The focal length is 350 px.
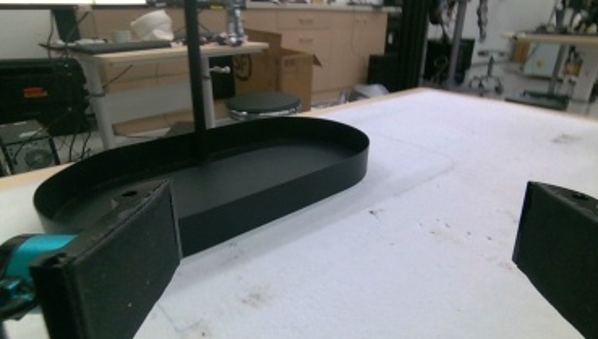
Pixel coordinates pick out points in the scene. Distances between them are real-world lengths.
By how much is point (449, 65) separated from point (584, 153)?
11.548 ft

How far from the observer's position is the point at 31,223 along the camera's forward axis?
27.6cm

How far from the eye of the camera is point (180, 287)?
20.8cm

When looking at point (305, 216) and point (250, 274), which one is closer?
point (250, 274)

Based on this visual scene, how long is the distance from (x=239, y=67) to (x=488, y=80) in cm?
306.8

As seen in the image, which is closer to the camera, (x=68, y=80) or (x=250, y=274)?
(x=250, y=274)

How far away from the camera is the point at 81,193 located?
0.297 metres

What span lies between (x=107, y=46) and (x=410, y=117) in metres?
1.266

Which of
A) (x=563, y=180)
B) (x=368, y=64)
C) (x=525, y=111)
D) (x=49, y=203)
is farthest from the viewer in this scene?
(x=368, y=64)

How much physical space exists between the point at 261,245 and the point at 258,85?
2.320 m

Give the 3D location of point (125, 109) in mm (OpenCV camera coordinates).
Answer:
(-832, -288, 1718)

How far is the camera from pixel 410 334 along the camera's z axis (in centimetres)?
17.6

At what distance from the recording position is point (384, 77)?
3.363 metres

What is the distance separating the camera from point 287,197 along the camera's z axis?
275mm

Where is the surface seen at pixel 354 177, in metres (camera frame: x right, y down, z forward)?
(0.051, 0.008, 0.326)

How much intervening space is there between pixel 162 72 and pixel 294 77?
93.4cm

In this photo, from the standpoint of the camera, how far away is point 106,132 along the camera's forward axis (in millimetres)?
1664

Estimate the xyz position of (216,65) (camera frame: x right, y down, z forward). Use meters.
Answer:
(-0.582, -0.732, 2.515)

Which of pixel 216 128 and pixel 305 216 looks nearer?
pixel 305 216

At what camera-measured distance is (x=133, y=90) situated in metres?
1.741

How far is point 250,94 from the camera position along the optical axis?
1.547 m

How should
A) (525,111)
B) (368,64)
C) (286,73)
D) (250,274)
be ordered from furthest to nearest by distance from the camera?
(368,64) > (286,73) > (525,111) > (250,274)

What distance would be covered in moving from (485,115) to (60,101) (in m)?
2.575
